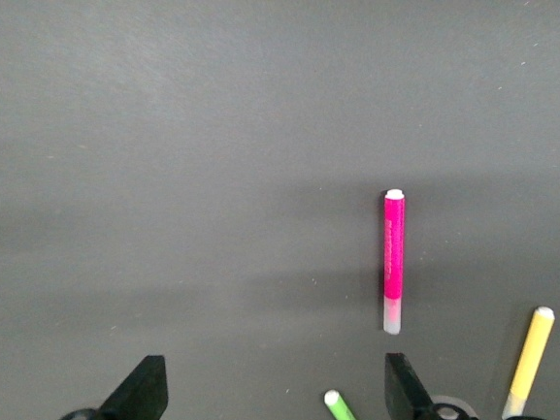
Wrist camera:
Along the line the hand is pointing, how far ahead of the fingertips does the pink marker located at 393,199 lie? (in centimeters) 15.1 centimeters or so.
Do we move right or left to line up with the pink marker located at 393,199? The answer is right.
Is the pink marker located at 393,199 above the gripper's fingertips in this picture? Yes.
